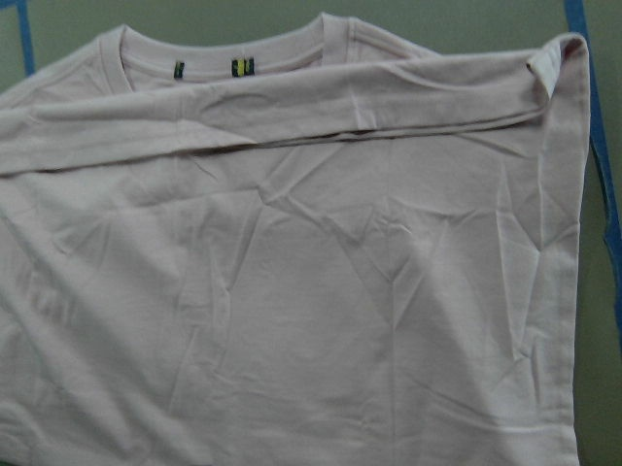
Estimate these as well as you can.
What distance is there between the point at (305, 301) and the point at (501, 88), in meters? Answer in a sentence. As the crow flies, the point at (305, 301) to the point at (501, 88) is 0.182 meters.
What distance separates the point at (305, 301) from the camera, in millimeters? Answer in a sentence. Relative to the camera, the point at (305, 301) sits at a depth of 302 millimeters.
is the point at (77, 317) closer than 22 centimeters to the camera no
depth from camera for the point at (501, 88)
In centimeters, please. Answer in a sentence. The distance between the lens and the point at (501, 88) is 27.5 centimeters.
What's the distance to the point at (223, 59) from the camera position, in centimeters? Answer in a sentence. Relative to the camera, the point at (223, 59) sits at a depth of 32.0 centimeters.
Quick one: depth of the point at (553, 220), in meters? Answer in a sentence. Looking through the camera, the point at (553, 220) is about 0.267 meters away.
